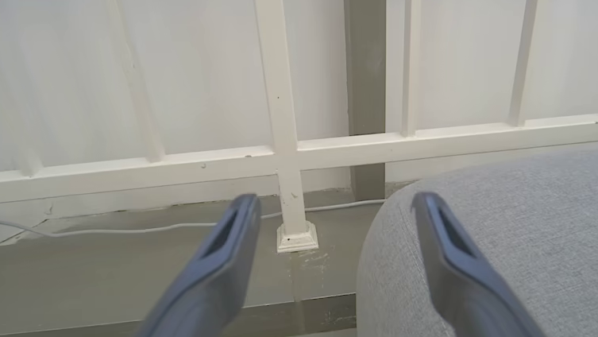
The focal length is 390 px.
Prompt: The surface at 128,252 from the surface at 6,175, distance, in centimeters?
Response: Roughly 23.3 centimeters in a straight line.

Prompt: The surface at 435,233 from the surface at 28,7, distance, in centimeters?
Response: Roughly 91.4 centimeters in a straight line.

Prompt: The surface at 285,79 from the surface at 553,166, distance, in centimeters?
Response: Roughly 37.5 centimeters in a straight line.

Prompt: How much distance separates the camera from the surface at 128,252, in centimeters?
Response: Depth: 74.2 centimeters.

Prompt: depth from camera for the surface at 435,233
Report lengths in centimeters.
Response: It's 9.2 centimeters away.

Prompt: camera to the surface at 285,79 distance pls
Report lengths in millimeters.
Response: 579 millimeters or so.

